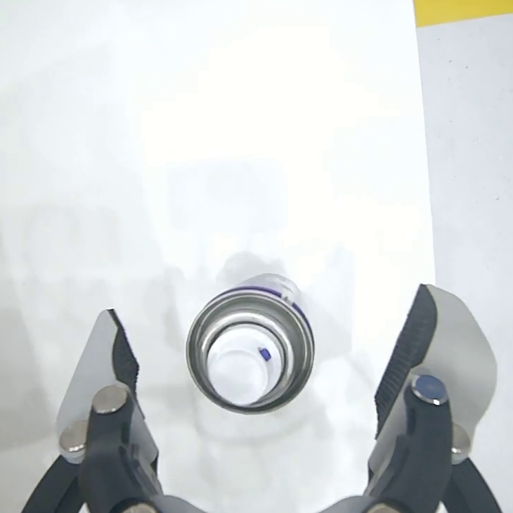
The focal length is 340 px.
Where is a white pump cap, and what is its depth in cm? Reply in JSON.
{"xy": [242, 358], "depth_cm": 9.0}
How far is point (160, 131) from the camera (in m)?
0.193
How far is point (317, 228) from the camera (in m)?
0.196
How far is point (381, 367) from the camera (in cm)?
20.5
